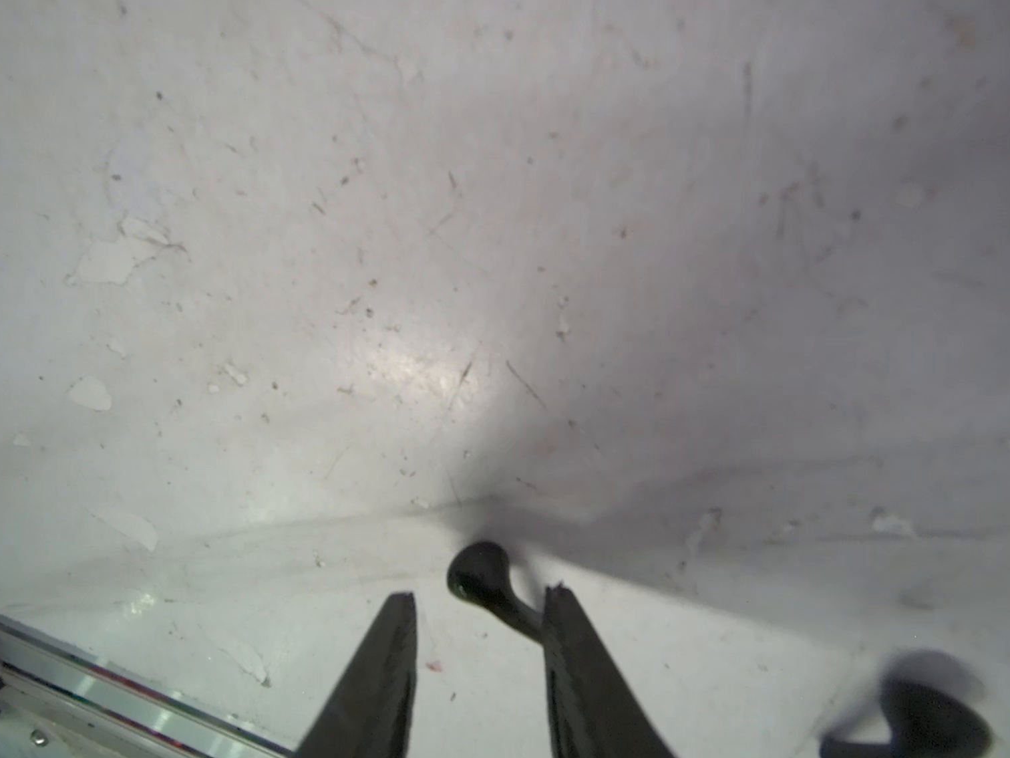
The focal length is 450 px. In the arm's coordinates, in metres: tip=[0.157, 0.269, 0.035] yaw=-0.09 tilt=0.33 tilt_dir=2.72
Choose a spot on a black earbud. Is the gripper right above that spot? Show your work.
Black earbud: pixel (475, 569)
Where the gripper would land: (489, 560)
Error right in the image ≈ -0.003 m
Error up in the image ≈ -0.001 m
Image right, in the arm's axes = (cos(yaw), sin(yaw)) = (cos(-0.09), sin(-0.09)) = (0.996, -0.090)
Image up, in the arm's axes = (-sin(yaw), cos(yaw)) = (0.090, 0.996)
Move = error right * image right + error up * image up = -0.003 * (0.996, -0.090) + (-0.001) * (0.090, 0.996) = (-0.003, -0.001) m
Target = tip + move = (0.157, 0.269) + (-0.003, -0.001) = (0.154, 0.268) m
Distance to move = sqrt((-0.003)^2 + (-0.001)^2) = 0.003 m
Lined up (within 0.02 m)? 0.003 < 0.02, so yes
